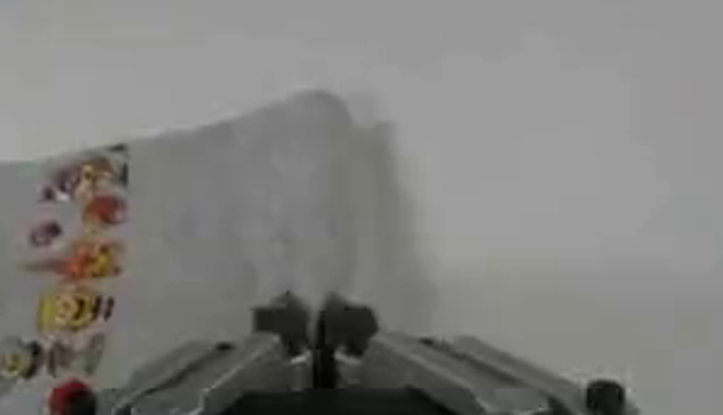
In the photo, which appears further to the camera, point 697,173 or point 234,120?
point 234,120

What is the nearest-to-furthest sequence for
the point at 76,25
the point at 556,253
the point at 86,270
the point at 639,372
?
the point at 639,372
the point at 556,253
the point at 86,270
the point at 76,25

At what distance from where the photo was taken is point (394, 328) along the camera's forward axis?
235 millimetres

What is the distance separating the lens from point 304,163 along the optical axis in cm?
28.2

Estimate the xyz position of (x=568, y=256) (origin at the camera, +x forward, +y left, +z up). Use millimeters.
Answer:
(238, -59, -14)

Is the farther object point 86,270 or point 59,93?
point 59,93

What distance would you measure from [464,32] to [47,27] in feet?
0.75

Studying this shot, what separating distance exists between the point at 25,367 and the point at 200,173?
89 millimetres

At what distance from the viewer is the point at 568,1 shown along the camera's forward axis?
1.055 ft

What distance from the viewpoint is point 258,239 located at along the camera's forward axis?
0.868ft

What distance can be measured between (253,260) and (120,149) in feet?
0.29

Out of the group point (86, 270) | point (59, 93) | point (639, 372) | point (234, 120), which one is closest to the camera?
point (639, 372)

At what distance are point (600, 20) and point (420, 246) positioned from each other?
0.403ft

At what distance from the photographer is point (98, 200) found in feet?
0.97

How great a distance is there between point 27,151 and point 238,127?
0.10m

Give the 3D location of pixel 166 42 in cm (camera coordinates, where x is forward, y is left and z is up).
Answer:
(37.2, 9.3, 7.8)

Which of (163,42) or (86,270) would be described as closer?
(86,270)

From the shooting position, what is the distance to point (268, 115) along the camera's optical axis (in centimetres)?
30.5

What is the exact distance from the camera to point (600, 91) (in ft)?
0.93

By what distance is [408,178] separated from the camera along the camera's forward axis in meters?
0.27

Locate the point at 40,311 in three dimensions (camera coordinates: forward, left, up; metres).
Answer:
(0.266, 0.109, -0.035)

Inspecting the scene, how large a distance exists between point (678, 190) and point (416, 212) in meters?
0.08

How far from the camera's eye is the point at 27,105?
1.186ft
